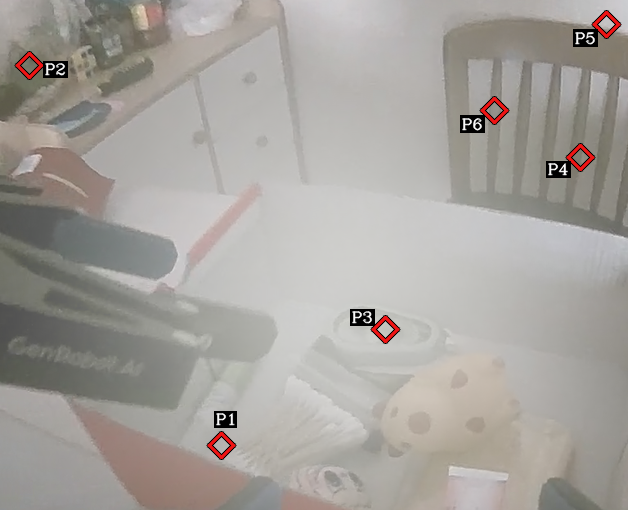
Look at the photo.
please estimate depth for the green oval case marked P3 0.422 m
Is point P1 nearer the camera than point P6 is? yes
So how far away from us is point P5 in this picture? 0.928 m
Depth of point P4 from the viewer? 1.058 m
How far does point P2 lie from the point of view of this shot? 0.917 m
